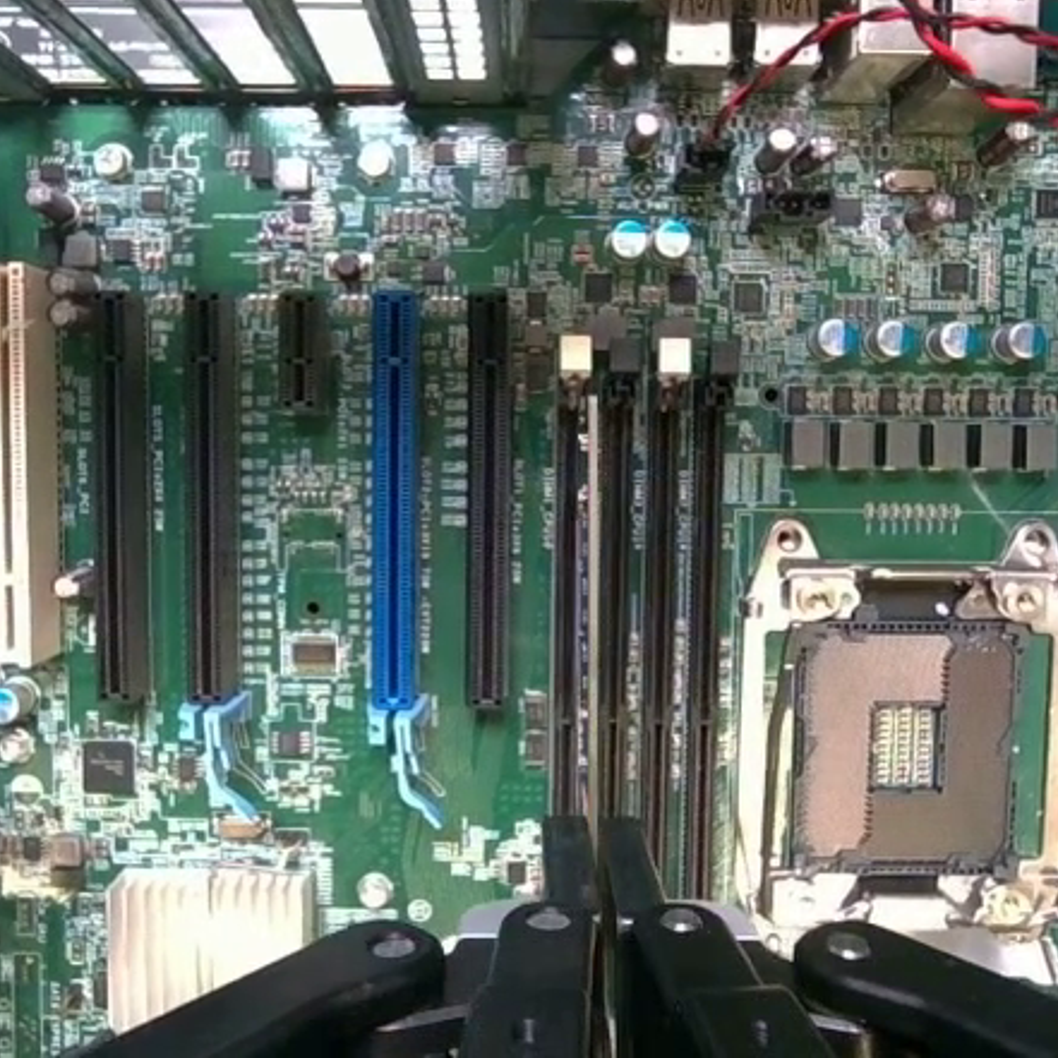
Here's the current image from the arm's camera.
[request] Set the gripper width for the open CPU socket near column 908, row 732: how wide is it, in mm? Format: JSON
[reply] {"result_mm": 49}
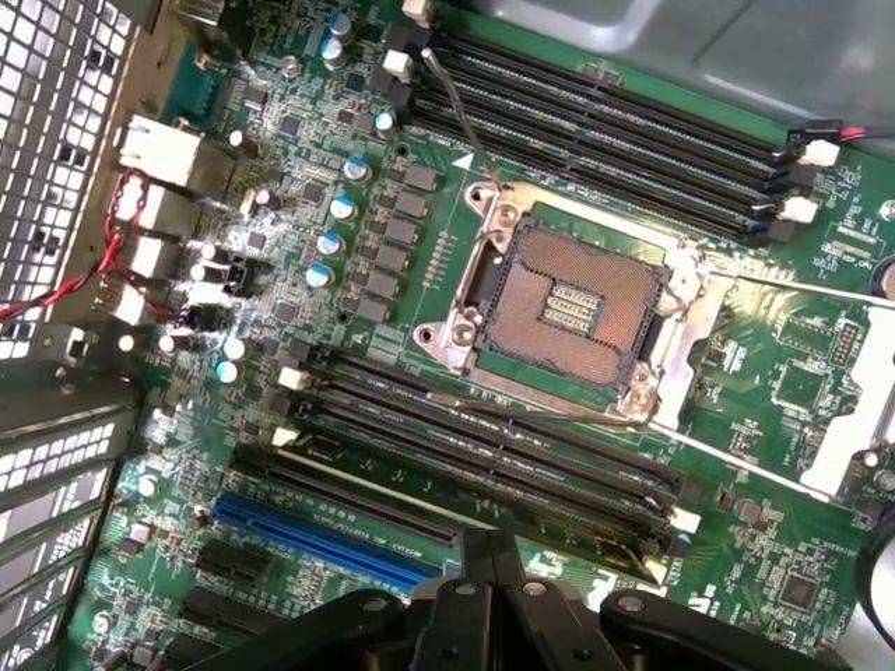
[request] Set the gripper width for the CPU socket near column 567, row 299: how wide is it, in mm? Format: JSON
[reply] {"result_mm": 59}
